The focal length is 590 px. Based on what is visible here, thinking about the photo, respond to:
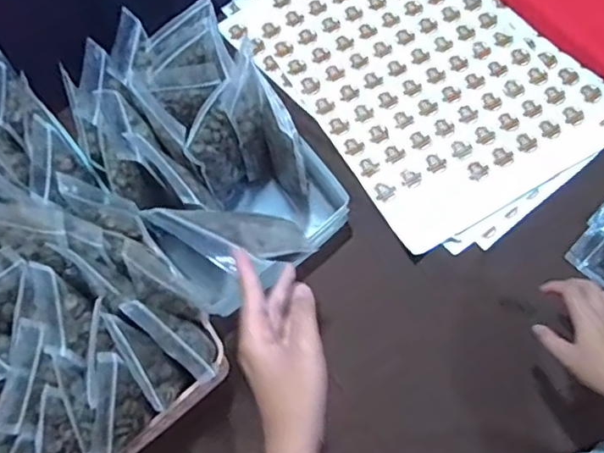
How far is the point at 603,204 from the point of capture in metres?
0.68

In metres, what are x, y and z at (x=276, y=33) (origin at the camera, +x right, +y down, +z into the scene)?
(-0.033, -0.276, 0.866)

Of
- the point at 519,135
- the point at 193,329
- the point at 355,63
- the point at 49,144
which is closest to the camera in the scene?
the point at 193,329

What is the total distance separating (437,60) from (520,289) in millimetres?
340

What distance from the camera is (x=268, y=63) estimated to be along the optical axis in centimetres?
85.5

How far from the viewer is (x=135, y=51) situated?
71.3 centimetres

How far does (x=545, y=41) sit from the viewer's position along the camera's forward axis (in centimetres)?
78.4

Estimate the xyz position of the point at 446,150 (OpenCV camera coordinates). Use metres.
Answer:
(0.189, -0.099, 0.755)

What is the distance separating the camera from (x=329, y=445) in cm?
64.4

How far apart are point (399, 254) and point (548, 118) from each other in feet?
0.92

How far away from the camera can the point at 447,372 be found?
640 mm

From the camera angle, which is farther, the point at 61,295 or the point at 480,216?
the point at 480,216

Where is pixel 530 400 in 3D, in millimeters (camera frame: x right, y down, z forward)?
(253, 194, 627)

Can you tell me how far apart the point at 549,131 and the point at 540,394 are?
33.8cm

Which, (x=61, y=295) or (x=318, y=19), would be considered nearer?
(x=61, y=295)

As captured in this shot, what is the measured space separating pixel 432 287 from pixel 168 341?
302mm

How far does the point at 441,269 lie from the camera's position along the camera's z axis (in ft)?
2.28

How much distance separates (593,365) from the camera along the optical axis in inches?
20.26

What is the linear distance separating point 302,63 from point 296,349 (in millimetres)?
533

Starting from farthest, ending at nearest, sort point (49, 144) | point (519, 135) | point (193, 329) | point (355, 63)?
point (355, 63)
point (519, 135)
point (49, 144)
point (193, 329)

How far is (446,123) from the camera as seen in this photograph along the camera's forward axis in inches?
30.29

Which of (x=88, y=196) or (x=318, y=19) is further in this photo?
(x=318, y=19)

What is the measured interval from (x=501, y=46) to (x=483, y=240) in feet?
0.96
